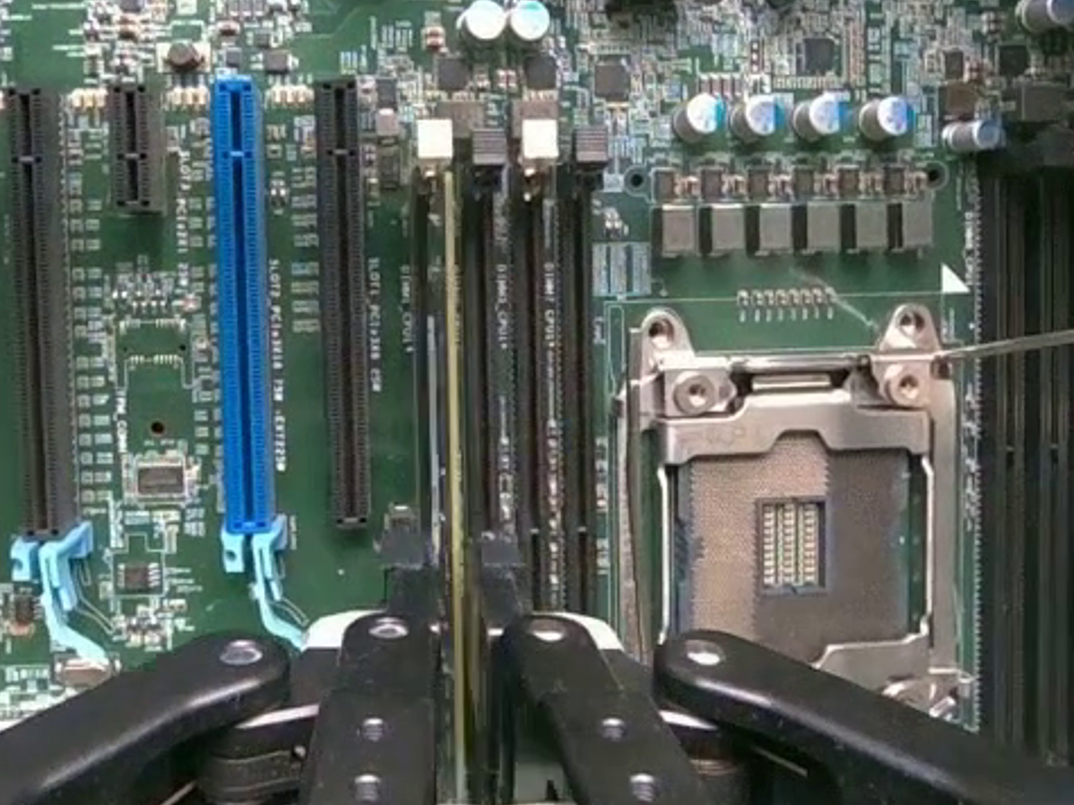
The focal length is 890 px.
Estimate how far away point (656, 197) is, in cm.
18.9
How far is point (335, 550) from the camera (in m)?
0.187
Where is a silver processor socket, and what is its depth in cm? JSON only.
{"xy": [790, 514], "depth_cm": 19.1}
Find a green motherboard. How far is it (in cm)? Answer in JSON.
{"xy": [161, 385], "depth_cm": 18.5}
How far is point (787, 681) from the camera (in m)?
0.093
